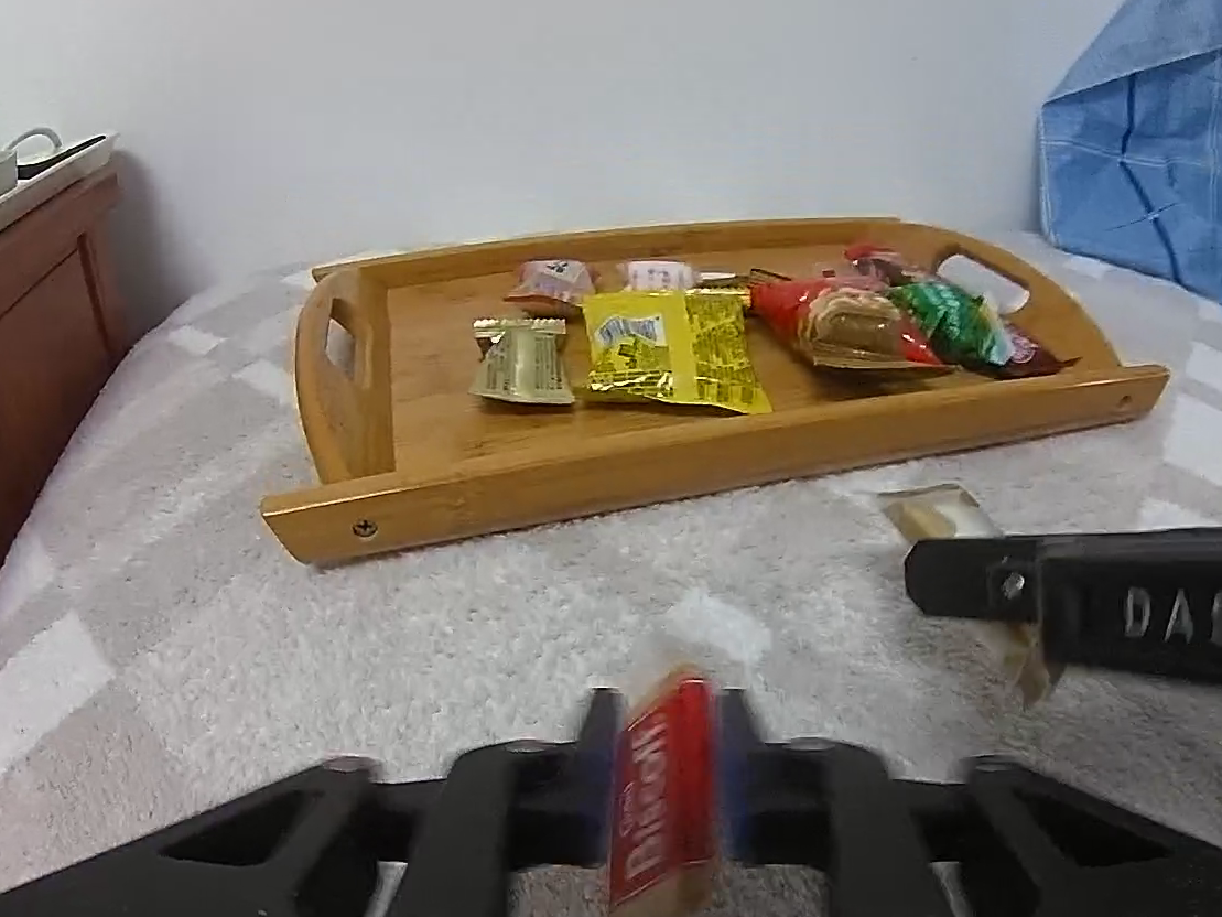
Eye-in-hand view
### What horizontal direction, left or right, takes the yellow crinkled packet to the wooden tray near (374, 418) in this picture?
left

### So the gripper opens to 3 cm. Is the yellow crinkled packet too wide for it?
yes

